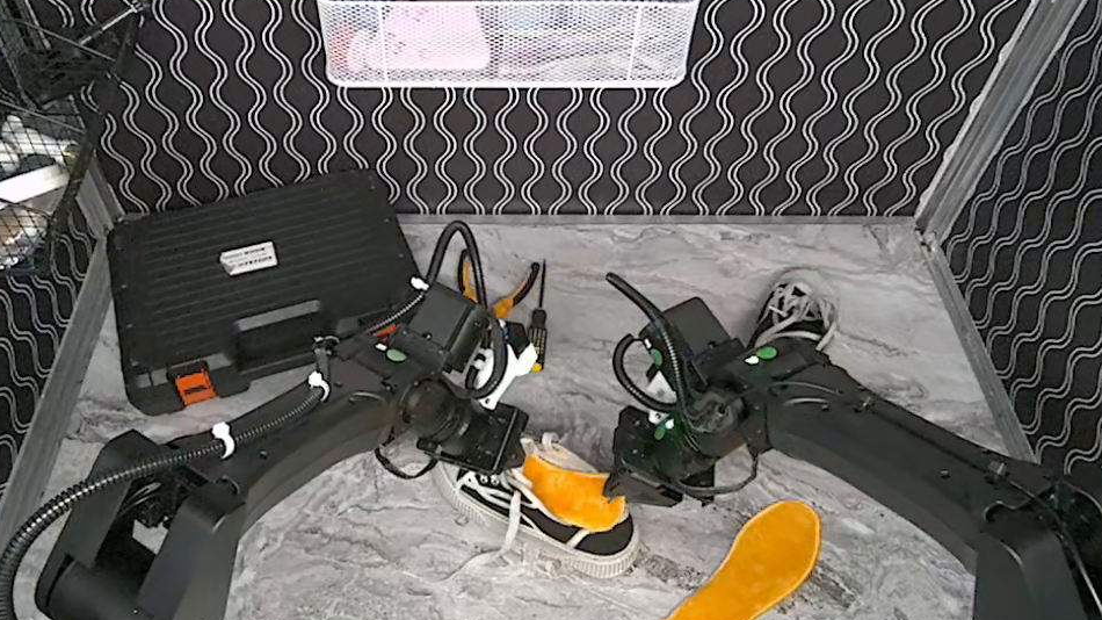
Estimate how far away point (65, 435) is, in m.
1.02
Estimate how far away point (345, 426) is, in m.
0.60
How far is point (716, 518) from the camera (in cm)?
95.0
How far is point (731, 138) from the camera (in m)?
1.17
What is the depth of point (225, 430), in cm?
52.0
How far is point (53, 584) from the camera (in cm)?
49.8
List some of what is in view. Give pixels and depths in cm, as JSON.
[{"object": "pink triangular card", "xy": [415, 38], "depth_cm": 89.6}, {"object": "black plastic tool case", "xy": [205, 296], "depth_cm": 105.7}, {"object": "white items in black basket", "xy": [2, 224], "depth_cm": 83.9}]
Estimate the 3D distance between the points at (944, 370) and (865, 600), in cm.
34.1
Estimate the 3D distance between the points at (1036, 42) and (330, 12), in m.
0.82
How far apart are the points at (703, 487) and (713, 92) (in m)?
0.55
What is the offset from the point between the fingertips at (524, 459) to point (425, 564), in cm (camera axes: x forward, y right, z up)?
2.8, -10.4, -11.6
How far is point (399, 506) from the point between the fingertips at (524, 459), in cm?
16.6
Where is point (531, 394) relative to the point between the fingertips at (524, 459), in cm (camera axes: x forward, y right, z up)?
16.0, 1.7, 5.1
